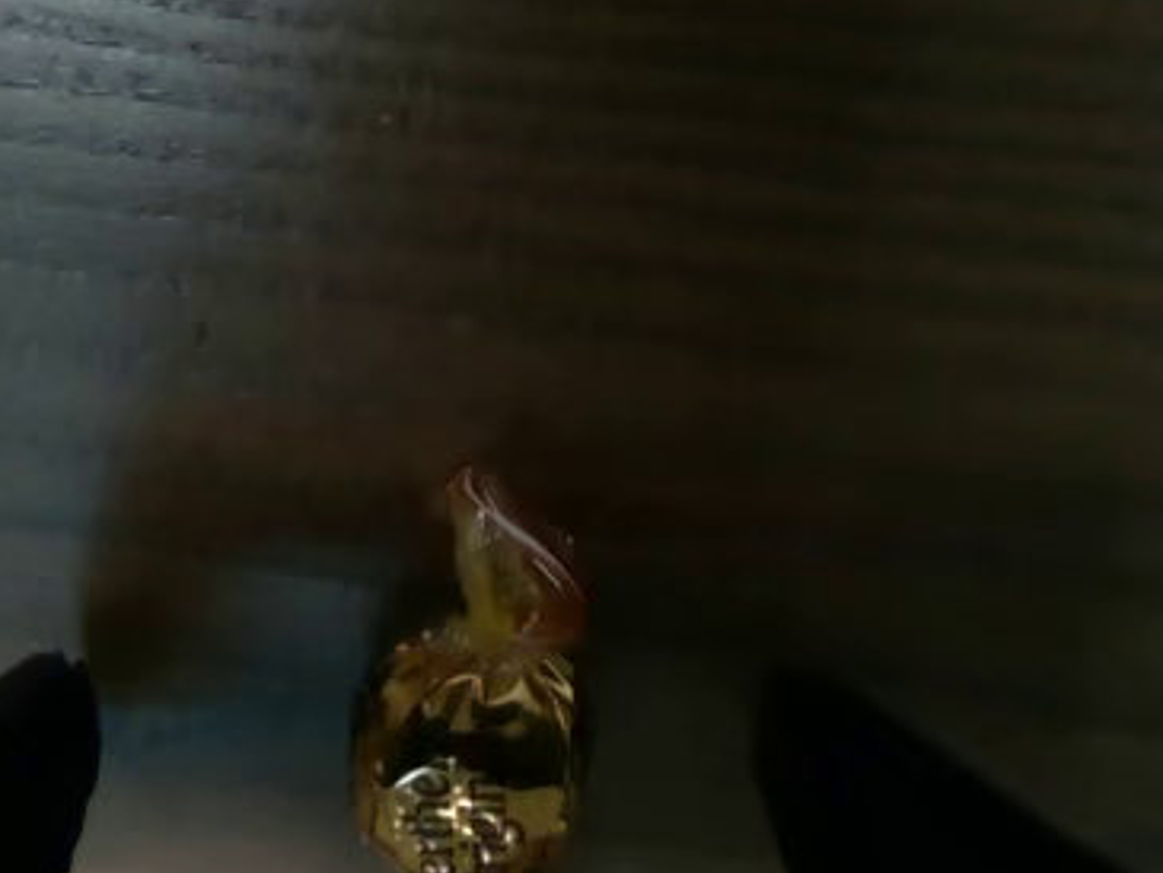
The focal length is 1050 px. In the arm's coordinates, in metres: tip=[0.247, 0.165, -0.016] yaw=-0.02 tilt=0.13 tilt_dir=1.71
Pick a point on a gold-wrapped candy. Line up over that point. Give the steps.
Gold-wrapped candy: pixel (469, 705)
Spot straight below the gripper: (443, 664)
Error right in the picture ≈ 0.002 m
Error up in the picture ≈ 0.005 m (as if seen from straight overhead; perspective puts the point's pixel below the landing spot)
Picture right, in the arm's axes = (cos(yaw), sin(yaw)) = (cos(-0.02), sin(-0.02)) = (1.000, -0.020)
Picture up, in the arm's axes = (-sin(yaw), cos(yaw)) = (0.020, 1.000)
Move = error right · picture right + error up · picture up = 0.002 · (1.000, -0.020) + 0.005 · (0.020, 1.000) = (0.002, 0.005) m
New position = tip + move = (0.247, 0.165) + (0.002, 0.005) = (0.249, 0.170) m
Length of the move = √(0.002² + 0.005²) = 0.005 m
Already lined up (within 0.02 m)? 0.005 < 0.02, so yes
